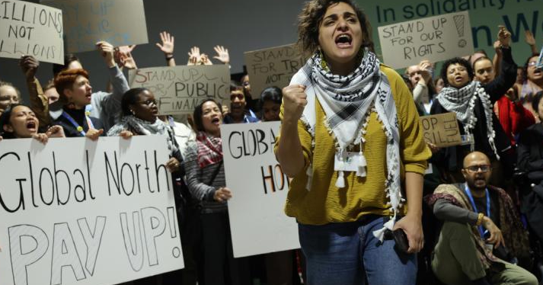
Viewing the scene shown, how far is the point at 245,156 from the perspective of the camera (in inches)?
179

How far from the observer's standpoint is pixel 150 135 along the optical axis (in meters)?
4.23

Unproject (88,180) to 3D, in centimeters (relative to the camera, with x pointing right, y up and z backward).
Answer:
(-105, -22, -384)

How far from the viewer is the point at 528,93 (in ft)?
20.5

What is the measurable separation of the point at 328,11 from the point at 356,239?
31.7 inches

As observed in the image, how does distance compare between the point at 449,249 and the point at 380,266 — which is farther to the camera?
the point at 449,249

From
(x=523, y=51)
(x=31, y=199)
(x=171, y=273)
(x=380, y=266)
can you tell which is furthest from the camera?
(x=523, y=51)

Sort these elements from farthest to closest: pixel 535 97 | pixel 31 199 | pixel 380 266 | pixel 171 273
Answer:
pixel 535 97, pixel 171 273, pixel 31 199, pixel 380 266

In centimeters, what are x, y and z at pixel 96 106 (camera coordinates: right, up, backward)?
(-139, 29, -531)

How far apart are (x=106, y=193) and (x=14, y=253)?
64 cm

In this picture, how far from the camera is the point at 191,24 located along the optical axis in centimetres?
942

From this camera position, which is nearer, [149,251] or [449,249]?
[149,251]

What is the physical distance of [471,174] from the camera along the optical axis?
4990 mm

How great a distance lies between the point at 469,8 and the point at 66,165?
6850mm

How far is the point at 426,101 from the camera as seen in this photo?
5953 mm

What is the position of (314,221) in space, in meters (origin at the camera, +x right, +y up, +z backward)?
(0.15, -0.27, -2.31)

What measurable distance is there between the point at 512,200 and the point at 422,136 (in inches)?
137

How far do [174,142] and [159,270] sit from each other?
991 mm

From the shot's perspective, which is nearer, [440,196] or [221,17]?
[440,196]

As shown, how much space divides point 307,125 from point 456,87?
3249mm

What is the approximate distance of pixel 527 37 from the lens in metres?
5.84

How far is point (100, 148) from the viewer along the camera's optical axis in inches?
155

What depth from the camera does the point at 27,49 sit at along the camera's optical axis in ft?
14.6
